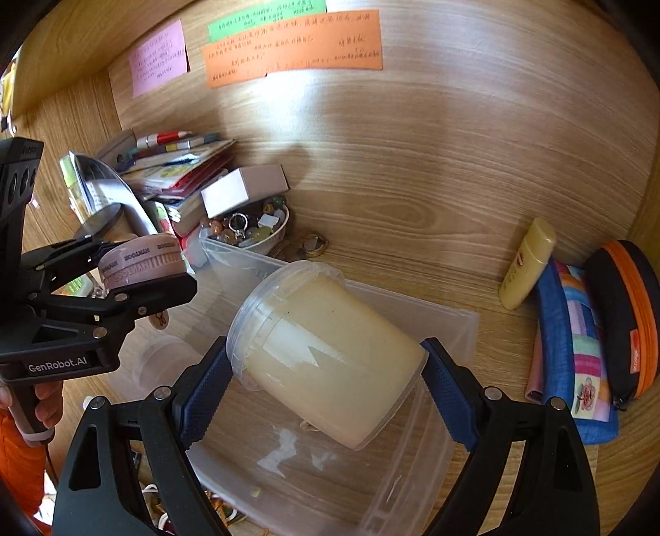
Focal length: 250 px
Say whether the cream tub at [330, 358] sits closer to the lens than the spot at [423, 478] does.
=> yes
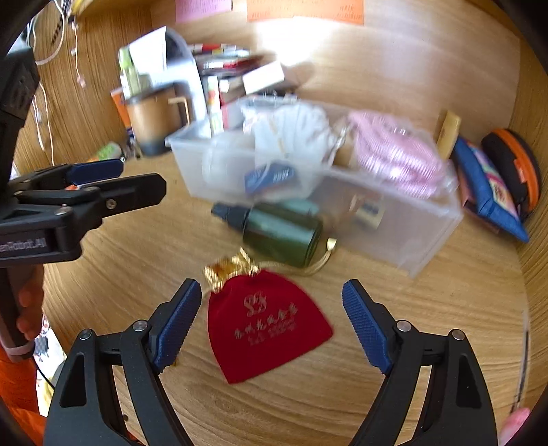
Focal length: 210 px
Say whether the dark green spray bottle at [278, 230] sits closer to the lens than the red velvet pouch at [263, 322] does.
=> no
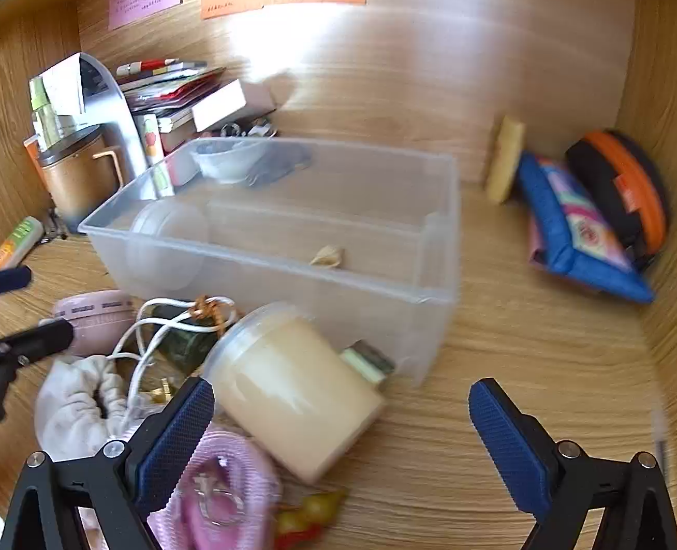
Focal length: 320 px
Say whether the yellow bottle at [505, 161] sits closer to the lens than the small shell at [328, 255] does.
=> no
